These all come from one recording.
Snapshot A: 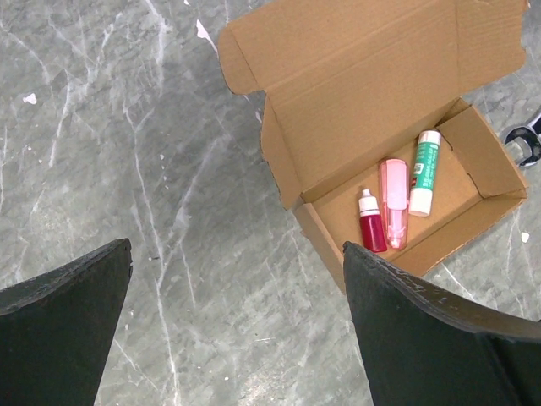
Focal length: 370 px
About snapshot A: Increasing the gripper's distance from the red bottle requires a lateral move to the left.
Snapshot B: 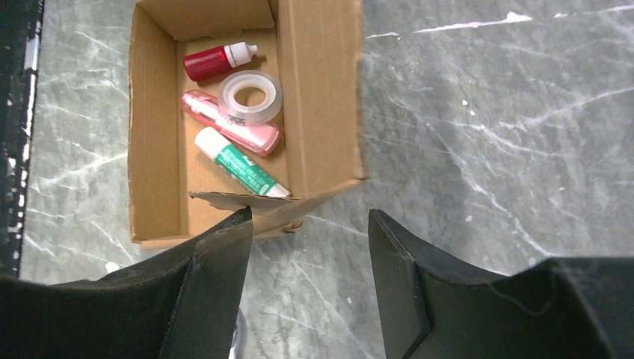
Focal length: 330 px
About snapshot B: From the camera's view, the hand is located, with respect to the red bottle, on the right.
